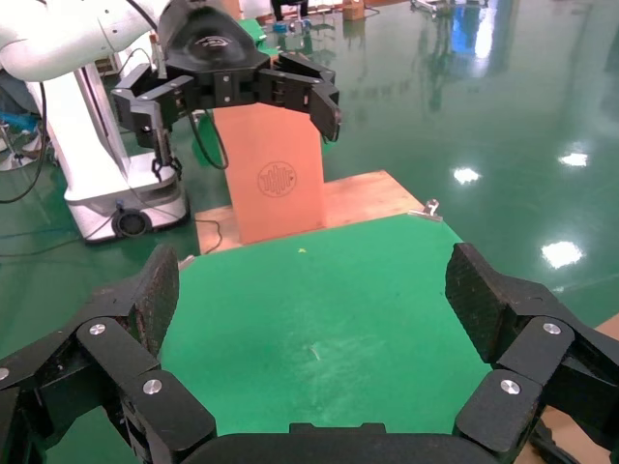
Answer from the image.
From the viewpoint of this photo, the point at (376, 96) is 2.87 m away.
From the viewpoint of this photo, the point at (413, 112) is 2.60 m away.
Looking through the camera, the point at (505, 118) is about 2.44 m away.
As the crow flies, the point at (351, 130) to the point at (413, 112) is 0.44 m.
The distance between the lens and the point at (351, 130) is 2.46 m.
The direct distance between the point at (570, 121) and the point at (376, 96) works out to 1.14 m.
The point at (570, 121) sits 2.35 m from the camera.
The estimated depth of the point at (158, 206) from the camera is 1.98 m.
